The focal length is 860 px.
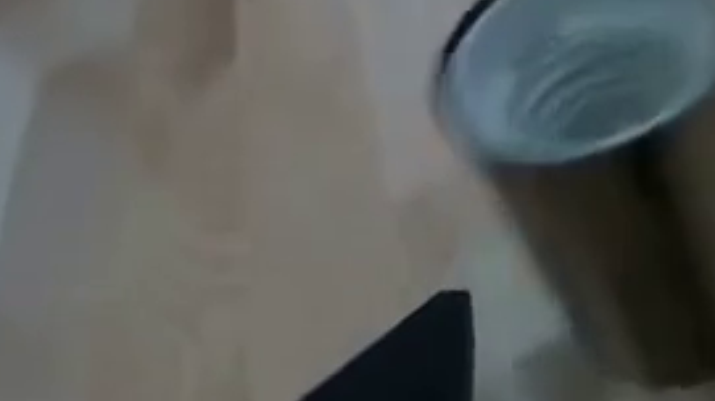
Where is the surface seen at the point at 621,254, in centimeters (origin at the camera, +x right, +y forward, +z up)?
(3.7, 11.7, -0.8)

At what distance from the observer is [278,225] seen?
0.769 feet

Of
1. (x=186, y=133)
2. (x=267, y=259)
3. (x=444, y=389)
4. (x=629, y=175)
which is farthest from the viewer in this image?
(x=186, y=133)

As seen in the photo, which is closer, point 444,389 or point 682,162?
point 444,389

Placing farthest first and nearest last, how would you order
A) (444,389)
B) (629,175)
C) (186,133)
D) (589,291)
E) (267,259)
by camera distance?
(186,133)
(267,259)
(589,291)
(629,175)
(444,389)

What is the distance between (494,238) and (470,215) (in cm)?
1.0

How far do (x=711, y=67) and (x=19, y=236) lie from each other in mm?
237

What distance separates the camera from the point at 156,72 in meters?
0.316

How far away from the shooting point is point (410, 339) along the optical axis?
0.299 feet

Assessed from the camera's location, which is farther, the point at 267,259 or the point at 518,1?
the point at 267,259

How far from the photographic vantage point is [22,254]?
0.281m

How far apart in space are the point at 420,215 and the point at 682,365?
83 millimetres

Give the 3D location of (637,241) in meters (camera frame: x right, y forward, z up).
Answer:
(0.038, 0.114, -0.006)

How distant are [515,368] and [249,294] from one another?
0.078 metres

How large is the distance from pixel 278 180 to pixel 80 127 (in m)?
0.101

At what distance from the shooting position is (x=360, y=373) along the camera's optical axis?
83 mm

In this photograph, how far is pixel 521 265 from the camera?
0.188m

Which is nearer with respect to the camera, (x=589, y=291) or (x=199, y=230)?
(x=589, y=291)

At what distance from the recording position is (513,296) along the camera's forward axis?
183 mm

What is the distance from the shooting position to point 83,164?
29.9cm

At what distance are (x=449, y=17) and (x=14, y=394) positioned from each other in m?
0.155

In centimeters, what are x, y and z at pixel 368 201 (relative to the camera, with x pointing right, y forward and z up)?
(0.4, 22.4, 0.0)

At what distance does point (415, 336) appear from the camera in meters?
0.092
